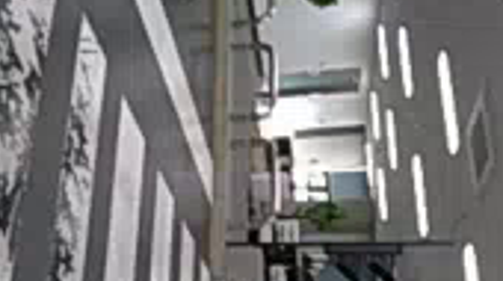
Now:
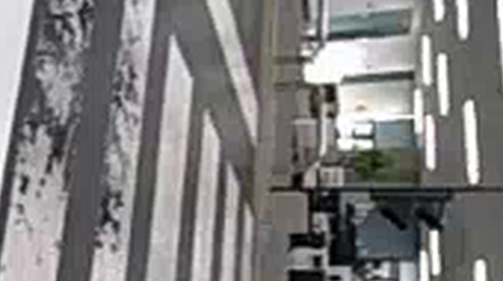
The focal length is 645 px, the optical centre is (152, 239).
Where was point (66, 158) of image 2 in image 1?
[11, 228]
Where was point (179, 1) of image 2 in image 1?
[130, 65]
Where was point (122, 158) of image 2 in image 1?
[73, 223]
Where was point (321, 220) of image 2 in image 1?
[278, 272]
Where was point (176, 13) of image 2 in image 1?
[127, 76]
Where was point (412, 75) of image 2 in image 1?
[363, 129]
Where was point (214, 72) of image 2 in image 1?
[167, 132]
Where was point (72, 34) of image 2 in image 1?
[18, 103]
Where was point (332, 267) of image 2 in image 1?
out of view
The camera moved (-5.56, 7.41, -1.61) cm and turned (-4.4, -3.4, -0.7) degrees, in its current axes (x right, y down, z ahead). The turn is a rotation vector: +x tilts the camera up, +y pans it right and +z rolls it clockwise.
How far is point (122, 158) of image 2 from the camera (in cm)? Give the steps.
Match in image 1: (73, 223)
Lens distortion: small
Without the rotation = (73, 223) rotated by (4.4, 3.4, 0.7) degrees = (112, 173)
Shift in y = 173 - 158 = 15 px
Pixels from centre = 173 - 239 = -66 px
Depth = (focal length * move down - pixels from centre * move ahead) / shift = (645 * 7.41 - (-66) * (-1.61)) / 15 = (4779.45 - 106.26) / 15 = 4673.19 / 15 = 311.5 cm
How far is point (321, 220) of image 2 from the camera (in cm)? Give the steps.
Match in image 1: (278, 272)
Lens distortion: small
Without the rotation = (278, 272) rotated by (4.4, 3.4, 0.7) degrees = (318, 224)
Shift in y = 224 - 220 = 4 px, too small to triangulate
Estimated depth ~ 958.2 cm
